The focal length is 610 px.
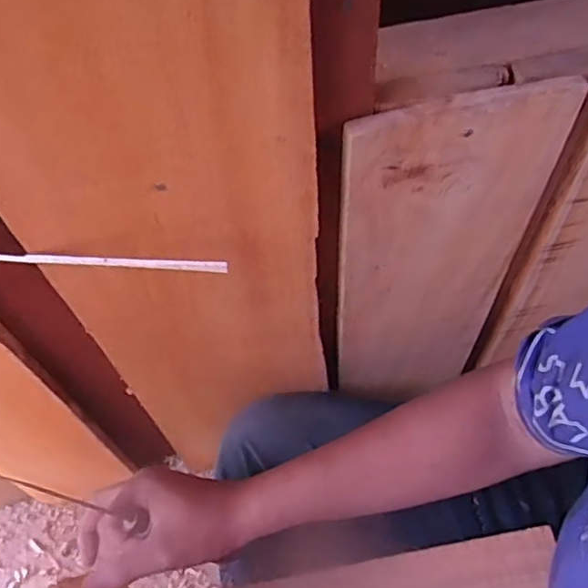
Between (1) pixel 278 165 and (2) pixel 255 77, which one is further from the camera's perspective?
(1) pixel 278 165

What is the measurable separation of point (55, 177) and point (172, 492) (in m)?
0.23

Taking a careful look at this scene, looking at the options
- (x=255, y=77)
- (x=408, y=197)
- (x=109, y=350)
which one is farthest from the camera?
(x=109, y=350)

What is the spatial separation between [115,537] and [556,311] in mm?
412

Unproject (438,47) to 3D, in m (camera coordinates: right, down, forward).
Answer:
(0.082, -0.139, 0.345)

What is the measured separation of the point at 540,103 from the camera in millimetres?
325

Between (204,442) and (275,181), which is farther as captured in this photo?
(204,442)

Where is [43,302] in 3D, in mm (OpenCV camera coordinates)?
(-162, 6, 397)

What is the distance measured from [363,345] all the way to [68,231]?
27.1 centimetres

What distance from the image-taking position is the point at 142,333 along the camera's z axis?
1.440 ft

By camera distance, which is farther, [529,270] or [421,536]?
[421,536]

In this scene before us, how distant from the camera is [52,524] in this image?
69.1 centimetres

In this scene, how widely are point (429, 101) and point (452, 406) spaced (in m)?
0.23

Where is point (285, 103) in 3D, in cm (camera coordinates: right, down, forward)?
(-0.4, -9.0, 28.8)

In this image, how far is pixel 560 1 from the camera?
0.36 metres

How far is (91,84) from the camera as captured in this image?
10.32 inches

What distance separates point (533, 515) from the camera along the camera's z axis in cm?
50.7

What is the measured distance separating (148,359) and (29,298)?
0.11m

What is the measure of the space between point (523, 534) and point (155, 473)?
285 mm

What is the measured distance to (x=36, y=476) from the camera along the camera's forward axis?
61.3 centimetres

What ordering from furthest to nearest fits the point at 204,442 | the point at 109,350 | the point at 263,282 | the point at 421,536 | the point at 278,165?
the point at 204,442, the point at 421,536, the point at 109,350, the point at 263,282, the point at 278,165

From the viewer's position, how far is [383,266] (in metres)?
0.43

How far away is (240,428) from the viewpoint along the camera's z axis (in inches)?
20.79
